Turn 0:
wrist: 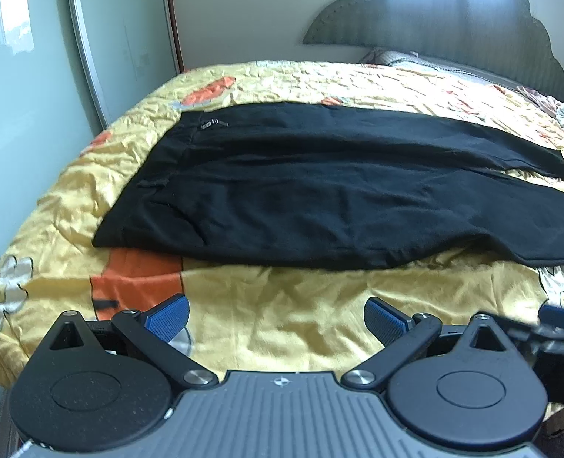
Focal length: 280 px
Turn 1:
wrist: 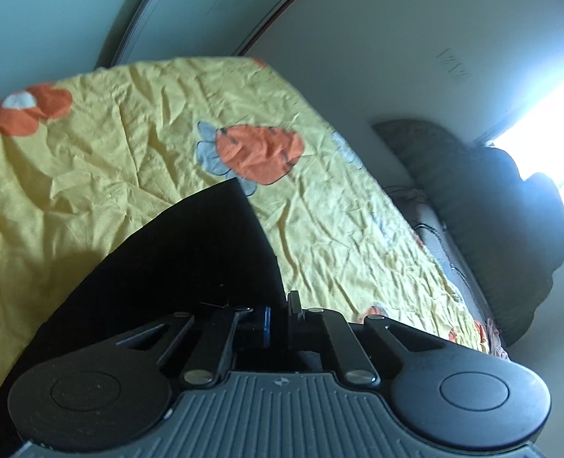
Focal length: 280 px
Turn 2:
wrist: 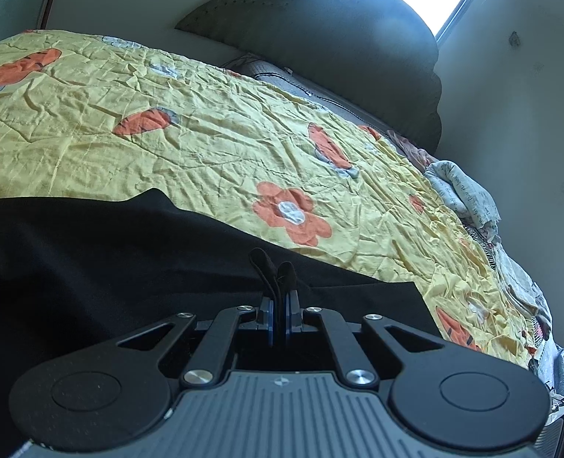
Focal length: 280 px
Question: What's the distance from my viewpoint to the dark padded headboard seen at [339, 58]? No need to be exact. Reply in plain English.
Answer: Roughly 131 cm.

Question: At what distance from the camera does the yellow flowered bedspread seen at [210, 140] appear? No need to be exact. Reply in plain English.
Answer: Somewhere near 33 cm.

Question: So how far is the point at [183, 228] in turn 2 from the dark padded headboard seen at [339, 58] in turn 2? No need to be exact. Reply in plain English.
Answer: About 153 cm apart.

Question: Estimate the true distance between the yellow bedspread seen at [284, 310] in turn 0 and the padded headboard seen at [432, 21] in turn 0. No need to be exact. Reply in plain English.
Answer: Around 172 cm, point to point.

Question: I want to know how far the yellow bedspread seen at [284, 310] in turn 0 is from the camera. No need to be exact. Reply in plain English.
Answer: 16 cm, roughly.

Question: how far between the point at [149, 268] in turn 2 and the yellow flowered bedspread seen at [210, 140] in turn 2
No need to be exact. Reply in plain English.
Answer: I get 22 cm.

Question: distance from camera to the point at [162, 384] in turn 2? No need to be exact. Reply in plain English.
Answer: It's roughly 5 cm from the lens.

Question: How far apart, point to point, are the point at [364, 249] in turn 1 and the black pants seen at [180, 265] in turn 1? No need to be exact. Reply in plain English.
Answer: approx 32 cm

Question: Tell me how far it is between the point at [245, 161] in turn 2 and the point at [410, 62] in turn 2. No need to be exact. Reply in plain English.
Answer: Straight line: 169 cm.

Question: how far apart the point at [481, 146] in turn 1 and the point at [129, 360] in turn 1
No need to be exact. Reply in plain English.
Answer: I'd say 154 cm.

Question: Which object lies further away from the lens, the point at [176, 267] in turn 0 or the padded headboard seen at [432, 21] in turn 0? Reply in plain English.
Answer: The padded headboard seen at [432, 21] in turn 0 sits farther back.

